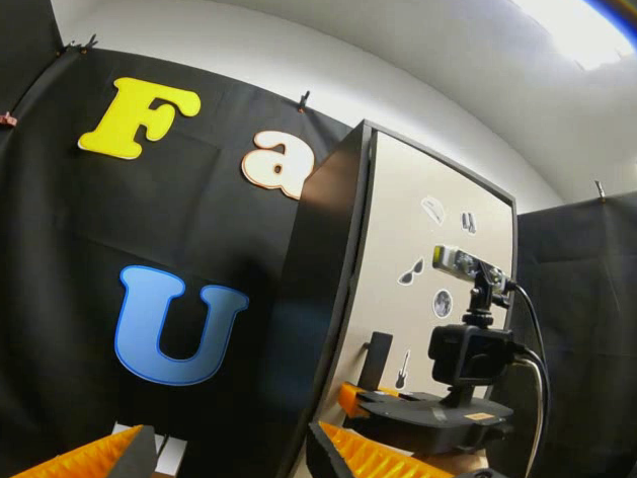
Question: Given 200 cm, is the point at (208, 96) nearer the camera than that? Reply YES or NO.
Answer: YES.

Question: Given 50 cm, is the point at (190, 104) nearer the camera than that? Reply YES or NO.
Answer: NO.

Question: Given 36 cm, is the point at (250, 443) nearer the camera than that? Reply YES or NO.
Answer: NO.

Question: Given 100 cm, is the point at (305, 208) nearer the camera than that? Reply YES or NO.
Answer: YES.

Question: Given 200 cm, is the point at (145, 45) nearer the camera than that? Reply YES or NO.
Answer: YES.

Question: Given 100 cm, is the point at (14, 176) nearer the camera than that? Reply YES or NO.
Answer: YES.

